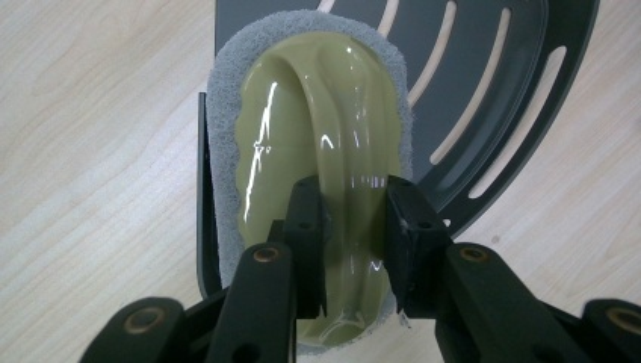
what depth is pixel (173, 133) at
I need it in millimeters. Answer: 202 millimetres
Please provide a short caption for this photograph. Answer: Gripper holding a green-handled scrubber over a dark slotted tray
Tell me whether the scrubber at (318, 114) is closer to the camera than the rack at (490, 83). Answer: Yep
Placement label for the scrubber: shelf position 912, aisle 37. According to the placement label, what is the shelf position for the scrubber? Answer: Shelf position 912
Given pixel (457, 141) and pixel (330, 257), return the one farther from the camera. Answer: Pixel (457, 141)
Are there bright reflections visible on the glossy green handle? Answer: Yes, bright highlights are visible.
Compare pixel (549, 52) with pixel (398, 159): which one is closer to the camera? Answer: Pixel (398, 159)
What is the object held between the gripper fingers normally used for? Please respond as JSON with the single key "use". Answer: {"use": "scrubbing and cleaning surfaces"}
